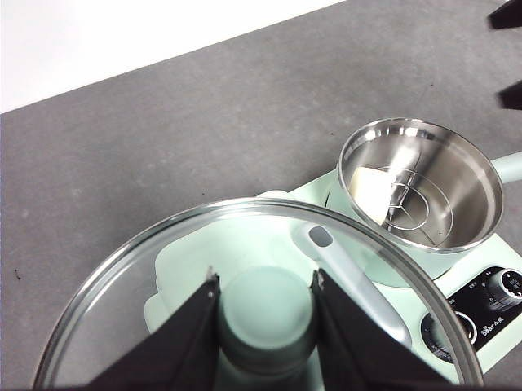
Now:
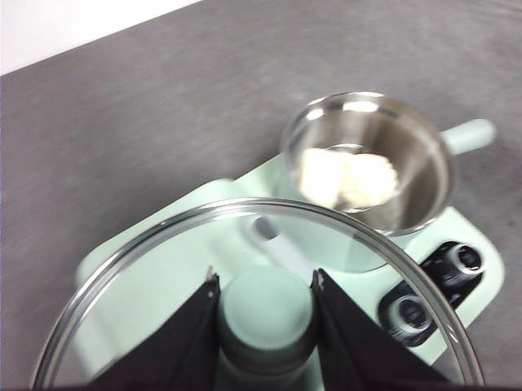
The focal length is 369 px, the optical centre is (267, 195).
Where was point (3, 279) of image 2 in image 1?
[75, 267]
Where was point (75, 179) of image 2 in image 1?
[142, 183]
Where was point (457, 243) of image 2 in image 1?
[503, 269]
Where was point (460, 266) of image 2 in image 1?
[504, 291]
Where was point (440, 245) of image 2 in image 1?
[485, 269]
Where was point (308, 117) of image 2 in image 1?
[364, 139]
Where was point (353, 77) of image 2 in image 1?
[400, 106]
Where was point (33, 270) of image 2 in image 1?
[102, 260]
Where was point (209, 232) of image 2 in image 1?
[267, 237]
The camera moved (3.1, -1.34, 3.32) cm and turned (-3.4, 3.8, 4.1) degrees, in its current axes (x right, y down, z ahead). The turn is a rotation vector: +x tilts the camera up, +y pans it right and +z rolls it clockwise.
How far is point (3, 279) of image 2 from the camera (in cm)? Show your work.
Same point in image 1: (75, 267)
Lens distortion: small
With the camera's turn undone = (75, 267) rotated by (3.4, -3.8, -4.1) degrees = (50, 261)
Shift in x = 50 - 3 = 47 px
Pixels from centre = 50 - 267 = -217 px
Depth = (focal length · move right - pixels from centre · move ahead) / shift = (369 · 3.1 - (-217) · 3.32) / 47 = (1143.9 - (-720.44)) / 47 = 1864.34 / 47 = 39.7 cm
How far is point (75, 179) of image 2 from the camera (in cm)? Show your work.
Same point in image 1: (142, 183)
Lens distortion: small
With the camera's turn undone = (142, 183) rotated by (3.4, -3.8, -4.1) degrees = (112, 171)
Shift in x = 112 - 75 = 37 px
Pixels from centre = 112 - 267 = -155 px
Depth = (focal length · move right - pixels from centre · move ahead) / shift = (369 · 3.1 - (-155) · 3.32) / 37 = (1143.9 - (-514.6)) / 37 = 1658.5 / 37 = 44.8 cm
